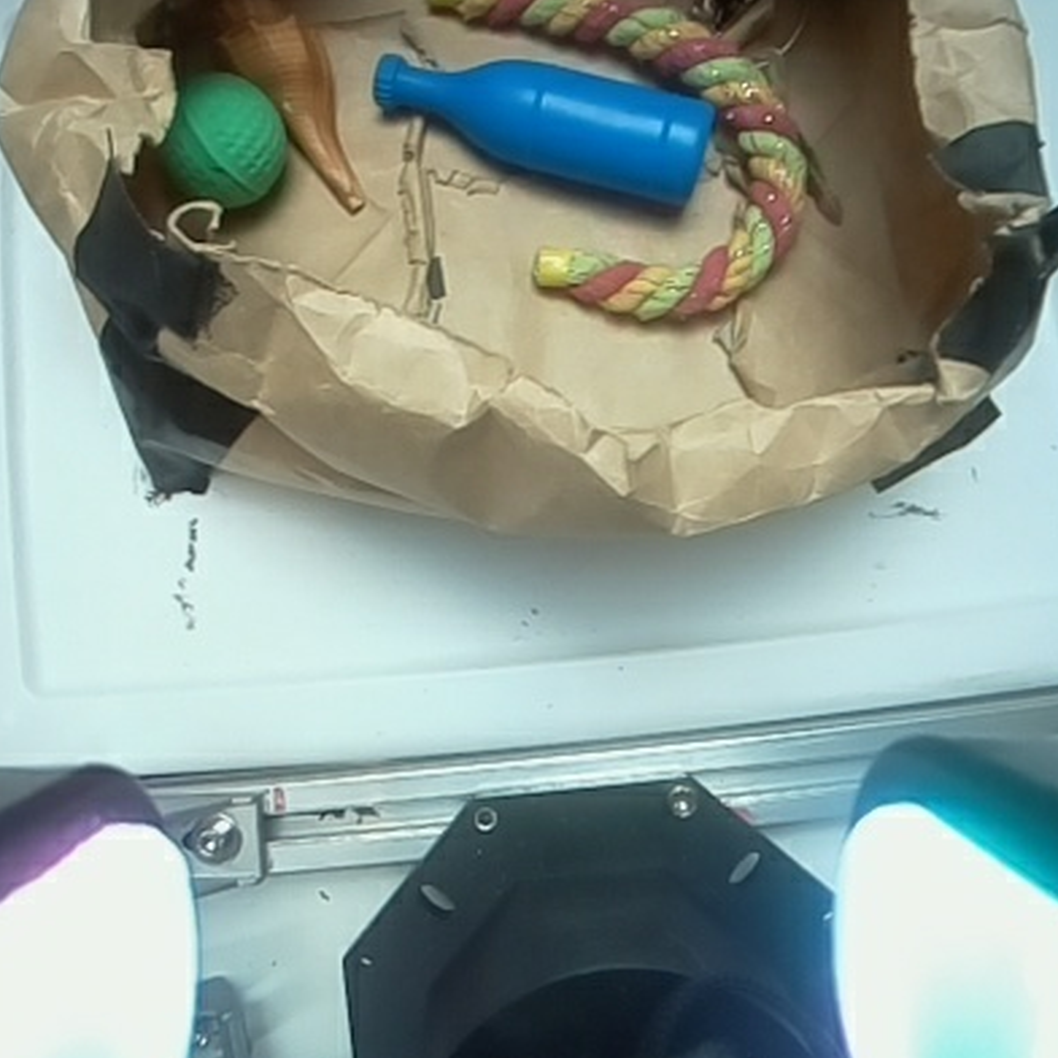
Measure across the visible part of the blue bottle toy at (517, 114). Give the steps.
True size ≈ 11.4 cm
Endpoints: (377, 80), (702, 159)
Apparent size = sqrt((702 - 377)^2 + (159 - 80)^2) = 334 px
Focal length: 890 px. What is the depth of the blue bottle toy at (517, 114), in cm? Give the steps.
Depth = focal length * true size / apparent size = 890 * 11.4 / 334 = 30.4 cm
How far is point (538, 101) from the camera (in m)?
0.288
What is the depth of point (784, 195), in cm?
28.8
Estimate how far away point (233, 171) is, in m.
0.287
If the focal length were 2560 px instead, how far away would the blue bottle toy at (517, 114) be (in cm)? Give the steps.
Depth = focal length * true size / apparent size = 2560 * 11.4 / 334 = 87.4 cm
